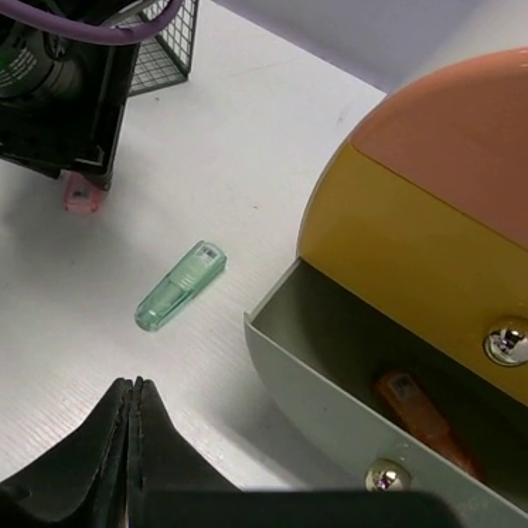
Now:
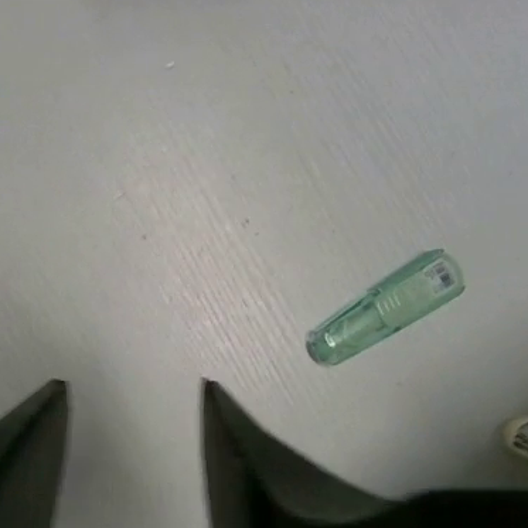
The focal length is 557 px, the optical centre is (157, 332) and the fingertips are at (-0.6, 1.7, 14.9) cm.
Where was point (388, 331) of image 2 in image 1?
[186, 295]
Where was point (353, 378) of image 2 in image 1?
[176, 336]
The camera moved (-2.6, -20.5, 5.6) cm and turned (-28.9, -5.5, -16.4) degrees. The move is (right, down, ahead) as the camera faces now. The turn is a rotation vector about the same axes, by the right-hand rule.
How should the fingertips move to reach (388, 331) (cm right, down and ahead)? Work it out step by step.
Same point in image 1: (186, 295)
Lens distortion: small
With the camera's turn undone = (186, 295) rotated by (28.9, 5.5, 16.4) degrees = (308, -2)
Disparity in y = -2 - 331 = -333 px
Pixels from centre = -2 - 332 = -334 px
Depth = (focal length * move down - pixels from centre * move ahead) / disparity = (557 * (-20.5) - (-334) * 5.6) / (-333) = (-11418.5 - (-1870.4)) / (-333) = -9548.1 / (-333) = 28.7 cm
Right of the camera = (x - centre x) * depth / focal length = (388 - 157) * 28.7 / 557 = 11.9 cm
Down from the camera = (y - centre y) * depth / focal length = (331 - 332) * 28.7 / 557 = -0.1 cm
Offset = (right, down, depth) - fingertips = (11.9, -0.1, 28.7) - (-0.6, 1.7, 14.9) = (12.5, -1.8, 13.8) cm
Is that point where the fingertips would close? no
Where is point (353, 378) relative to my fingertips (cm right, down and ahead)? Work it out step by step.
Same point in image 1: (176, 336)
Lens distortion: small
With the camera's turn undone = (176, 336) rotated by (28.9, 5.5, 16.4) degrees = (279, 48)
Disparity in y = 48 - 378 = -330 px
Pixels from centre = 48 - 332 = -284 px
Depth = (focal length * move down - pixels from centre * move ahead) / disparity = (557 * (-20.5) - (-284) * 5.6) / (-330) = (-11418.5 - (-1590.4)) / (-330) = -9828.1 / (-330) = 29.8 cm
Right of the camera = (x - centre x) * depth / focal length = (353 - 157) * 29.8 / 557 = 10.5 cm
Down from the camera = (y - centre y) * depth / focal length = (378 - 332) * 29.8 / 557 = 2.5 cm
Offset = (right, down, depth) - fingertips = (10.5, 2.5, 29.8) - (-0.6, 1.7, 14.9) = (11.1, 0.8, 14.9) cm
Is that point where the fingertips would close? no
